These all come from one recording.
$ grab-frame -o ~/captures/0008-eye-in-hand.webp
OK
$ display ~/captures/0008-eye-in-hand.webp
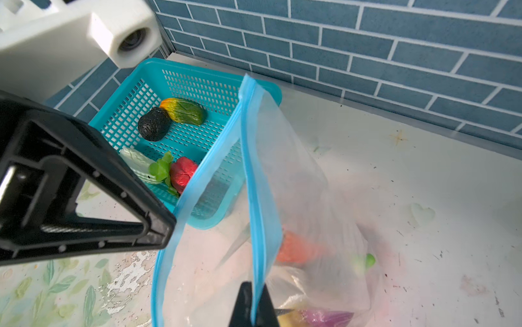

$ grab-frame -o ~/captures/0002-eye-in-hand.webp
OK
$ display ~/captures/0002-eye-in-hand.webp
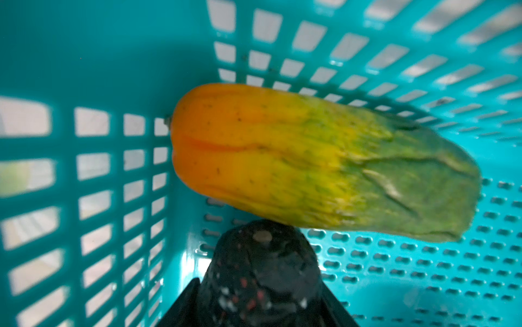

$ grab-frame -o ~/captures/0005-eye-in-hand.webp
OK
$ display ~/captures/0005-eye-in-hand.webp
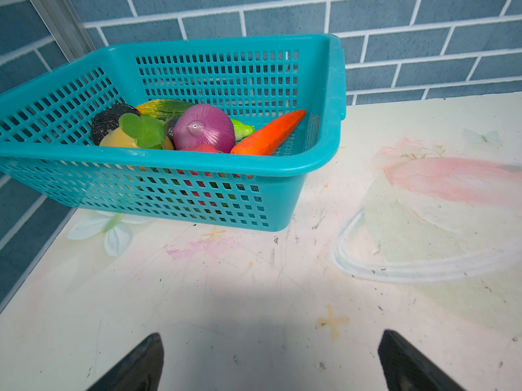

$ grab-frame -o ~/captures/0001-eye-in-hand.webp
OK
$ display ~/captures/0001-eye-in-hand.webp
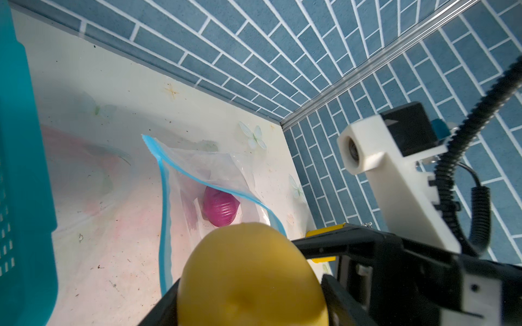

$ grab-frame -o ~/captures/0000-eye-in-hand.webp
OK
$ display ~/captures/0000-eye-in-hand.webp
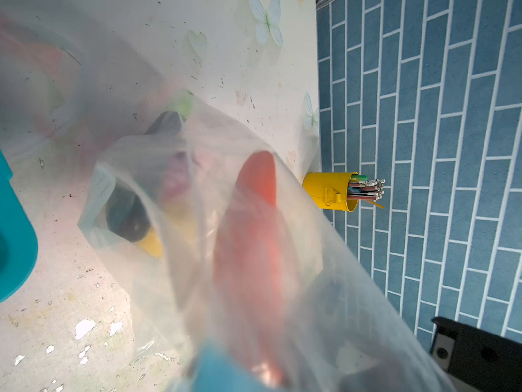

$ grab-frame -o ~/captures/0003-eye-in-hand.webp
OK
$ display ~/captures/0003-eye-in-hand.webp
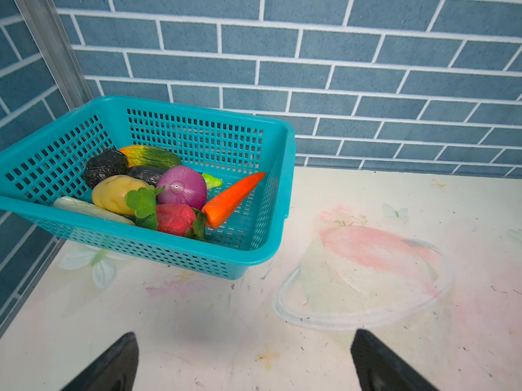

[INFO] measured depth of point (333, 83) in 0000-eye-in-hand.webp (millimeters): 677
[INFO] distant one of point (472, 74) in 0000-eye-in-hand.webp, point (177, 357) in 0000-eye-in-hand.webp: point (472, 74) in 0000-eye-in-hand.webp
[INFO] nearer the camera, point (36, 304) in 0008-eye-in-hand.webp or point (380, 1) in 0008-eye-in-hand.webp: point (380, 1) in 0008-eye-in-hand.webp
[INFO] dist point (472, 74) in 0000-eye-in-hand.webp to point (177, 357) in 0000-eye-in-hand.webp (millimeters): 758
